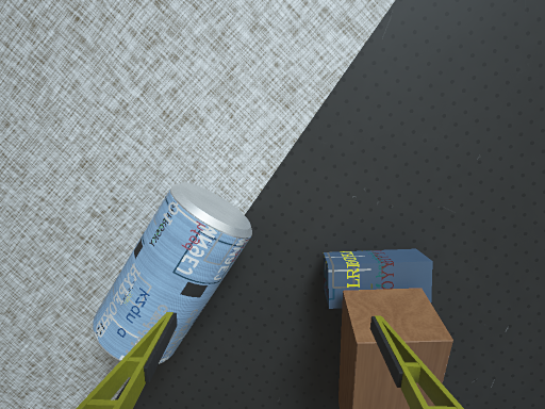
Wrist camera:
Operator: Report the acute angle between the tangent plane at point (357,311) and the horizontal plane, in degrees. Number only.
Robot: 74
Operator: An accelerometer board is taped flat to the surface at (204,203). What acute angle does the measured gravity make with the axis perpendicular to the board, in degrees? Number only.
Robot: 90
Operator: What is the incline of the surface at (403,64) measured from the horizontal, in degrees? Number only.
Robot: 0
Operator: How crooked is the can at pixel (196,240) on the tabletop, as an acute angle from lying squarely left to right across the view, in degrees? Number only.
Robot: 57
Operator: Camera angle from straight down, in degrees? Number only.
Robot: 10
